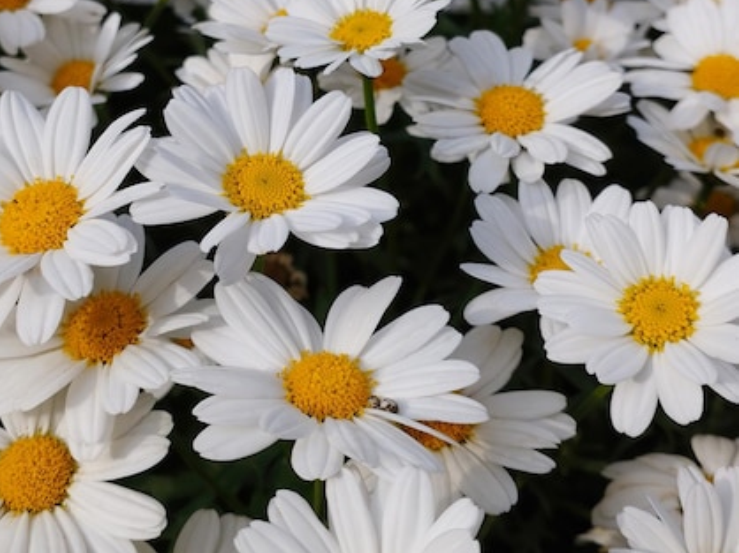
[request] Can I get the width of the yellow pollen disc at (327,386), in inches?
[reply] Approximately 0.6 inches.
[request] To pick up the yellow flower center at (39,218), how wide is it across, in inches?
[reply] 0.6 inches or so.
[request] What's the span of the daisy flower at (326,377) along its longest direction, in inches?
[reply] It's 2.0 inches long.
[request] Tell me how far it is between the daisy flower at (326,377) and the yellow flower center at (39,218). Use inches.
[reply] approx 2.2 inches
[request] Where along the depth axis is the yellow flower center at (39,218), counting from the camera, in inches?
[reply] 11.5 inches or so.
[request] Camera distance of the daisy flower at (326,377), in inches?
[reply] Looks like 11.2 inches.
